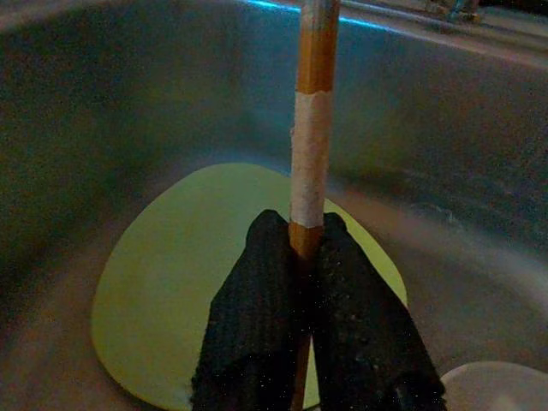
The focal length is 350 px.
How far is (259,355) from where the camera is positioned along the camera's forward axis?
0.053m

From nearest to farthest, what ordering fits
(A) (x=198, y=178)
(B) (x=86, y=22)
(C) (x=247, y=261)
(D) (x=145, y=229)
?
(C) (x=247, y=261), (B) (x=86, y=22), (D) (x=145, y=229), (A) (x=198, y=178)

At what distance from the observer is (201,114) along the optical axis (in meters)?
0.290

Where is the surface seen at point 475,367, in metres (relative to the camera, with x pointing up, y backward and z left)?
(-0.104, -0.215, -0.125)

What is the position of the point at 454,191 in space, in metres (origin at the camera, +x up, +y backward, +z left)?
(0.008, -0.294, -0.152)

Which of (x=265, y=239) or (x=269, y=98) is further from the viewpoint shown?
(x=269, y=98)

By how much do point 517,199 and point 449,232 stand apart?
0.057 metres

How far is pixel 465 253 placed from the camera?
0.978 feet

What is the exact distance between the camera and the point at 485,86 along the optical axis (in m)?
0.239

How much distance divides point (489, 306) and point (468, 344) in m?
0.043

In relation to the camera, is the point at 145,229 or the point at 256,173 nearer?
the point at 145,229

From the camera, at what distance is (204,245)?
0.266m

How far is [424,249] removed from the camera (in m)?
0.299

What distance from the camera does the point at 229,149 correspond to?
317 millimetres

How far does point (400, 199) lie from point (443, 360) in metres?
0.135

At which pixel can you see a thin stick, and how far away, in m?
[312,128], 0.072 m

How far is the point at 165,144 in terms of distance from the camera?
289 mm

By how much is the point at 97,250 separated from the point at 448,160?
28.3cm
